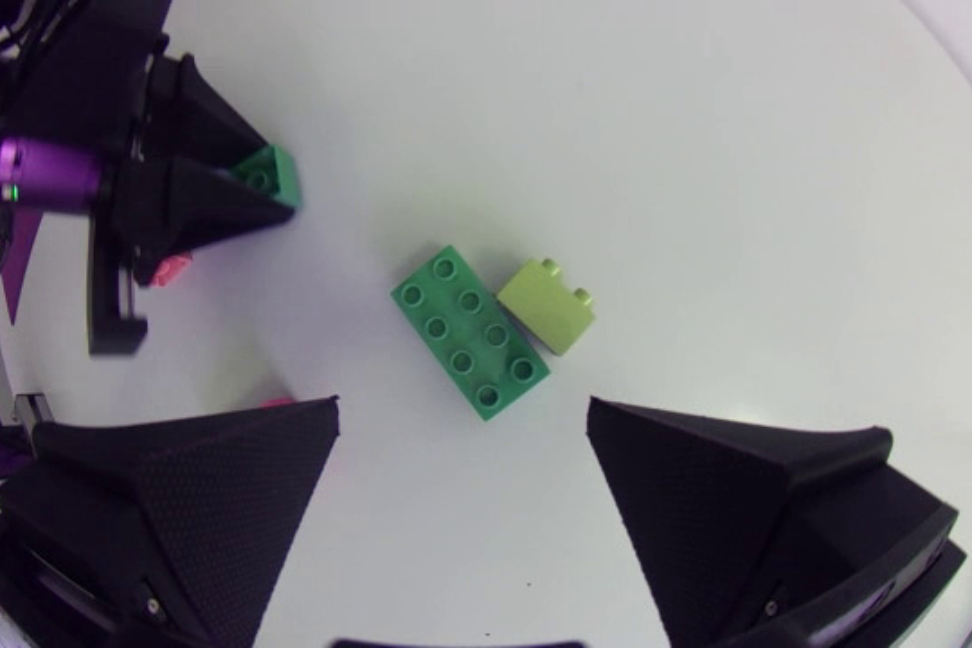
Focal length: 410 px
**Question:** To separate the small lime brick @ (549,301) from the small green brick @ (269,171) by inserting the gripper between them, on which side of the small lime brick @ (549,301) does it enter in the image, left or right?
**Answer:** left

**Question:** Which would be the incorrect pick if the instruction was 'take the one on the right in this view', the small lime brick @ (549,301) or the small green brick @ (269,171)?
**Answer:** the small green brick

